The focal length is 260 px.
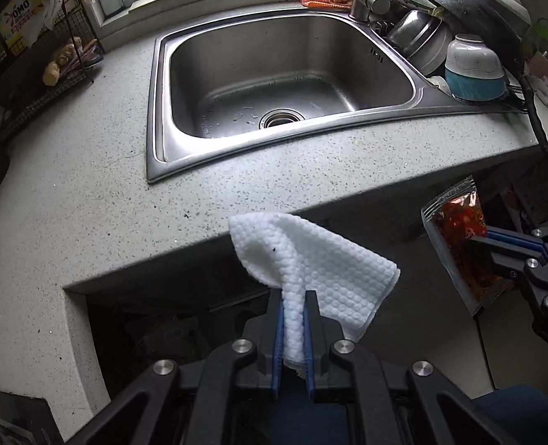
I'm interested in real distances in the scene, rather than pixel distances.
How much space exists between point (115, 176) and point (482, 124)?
1.835 ft

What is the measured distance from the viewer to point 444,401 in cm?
4.3

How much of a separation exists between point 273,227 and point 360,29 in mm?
542

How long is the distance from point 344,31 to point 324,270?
22.59 inches

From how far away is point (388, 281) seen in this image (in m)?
0.102

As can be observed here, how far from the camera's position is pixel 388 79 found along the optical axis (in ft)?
1.280

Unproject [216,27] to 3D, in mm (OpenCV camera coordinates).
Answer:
(-131, -418, 415)

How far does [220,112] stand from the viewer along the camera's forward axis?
554 mm

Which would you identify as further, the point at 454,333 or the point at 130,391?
the point at 454,333

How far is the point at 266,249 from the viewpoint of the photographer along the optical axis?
0.107 m

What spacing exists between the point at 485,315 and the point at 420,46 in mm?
1164

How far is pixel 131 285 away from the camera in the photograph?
0.264 metres

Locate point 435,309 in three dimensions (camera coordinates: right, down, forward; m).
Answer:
(0.700, 0.380, 0.896)

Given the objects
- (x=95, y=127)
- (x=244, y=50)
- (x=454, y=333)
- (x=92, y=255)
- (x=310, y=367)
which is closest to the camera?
(x=310, y=367)

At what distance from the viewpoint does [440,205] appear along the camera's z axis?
12.0cm

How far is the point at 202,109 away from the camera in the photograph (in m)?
0.549

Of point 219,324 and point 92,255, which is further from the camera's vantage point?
point 219,324

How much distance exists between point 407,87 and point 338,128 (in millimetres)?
204

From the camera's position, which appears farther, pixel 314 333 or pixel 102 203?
pixel 102 203

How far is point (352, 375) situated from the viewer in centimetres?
5.9

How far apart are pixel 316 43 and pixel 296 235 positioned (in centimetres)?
59.0

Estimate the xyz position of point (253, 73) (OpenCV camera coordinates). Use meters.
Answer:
(-0.057, -0.370, 0.553)

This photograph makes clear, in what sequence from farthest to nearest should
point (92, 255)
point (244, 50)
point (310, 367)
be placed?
point (244, 50) > point (92, 255) > point (310, 367)
